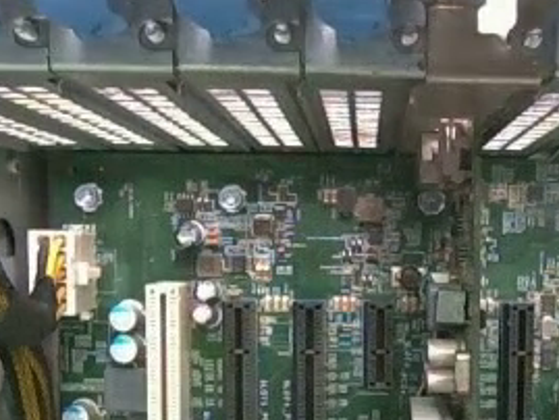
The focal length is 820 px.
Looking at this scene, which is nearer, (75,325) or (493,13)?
(493,13)

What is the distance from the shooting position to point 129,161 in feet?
0.82

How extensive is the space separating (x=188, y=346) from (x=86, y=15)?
0.13 meters

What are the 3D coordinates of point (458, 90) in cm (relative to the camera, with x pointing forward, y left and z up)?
(14.3, -3.1, 2.1)

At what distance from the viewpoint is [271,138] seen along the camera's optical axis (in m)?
0.22

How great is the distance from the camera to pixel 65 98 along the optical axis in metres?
0.17

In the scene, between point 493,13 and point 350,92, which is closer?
point 493,13

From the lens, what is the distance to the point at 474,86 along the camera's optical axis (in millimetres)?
138

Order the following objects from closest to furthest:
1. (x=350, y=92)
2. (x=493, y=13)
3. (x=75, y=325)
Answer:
(x=493, y=13), (x=350, y=92), (x=75, y=325)

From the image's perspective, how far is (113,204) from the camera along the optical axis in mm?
251

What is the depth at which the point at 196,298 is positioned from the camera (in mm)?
243

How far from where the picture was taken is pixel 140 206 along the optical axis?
0.25 meters

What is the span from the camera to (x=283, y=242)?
0.24 meters

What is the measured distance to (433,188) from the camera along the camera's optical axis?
0.783ft

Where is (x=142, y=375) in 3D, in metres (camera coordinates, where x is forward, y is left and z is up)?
(0.242, 0.040, -0.048)

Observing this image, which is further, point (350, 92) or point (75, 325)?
point (75, 325)

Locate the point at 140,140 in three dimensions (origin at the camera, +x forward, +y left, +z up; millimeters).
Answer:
(228, 36, 18)

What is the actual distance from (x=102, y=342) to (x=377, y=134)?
0.10 metres

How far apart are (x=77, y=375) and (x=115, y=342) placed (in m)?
0.02

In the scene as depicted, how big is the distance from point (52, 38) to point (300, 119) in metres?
0.06

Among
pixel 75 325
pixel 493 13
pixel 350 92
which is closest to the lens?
pixel 493 13

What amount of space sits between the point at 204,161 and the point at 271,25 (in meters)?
0.12

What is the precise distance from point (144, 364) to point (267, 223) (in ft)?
0.18
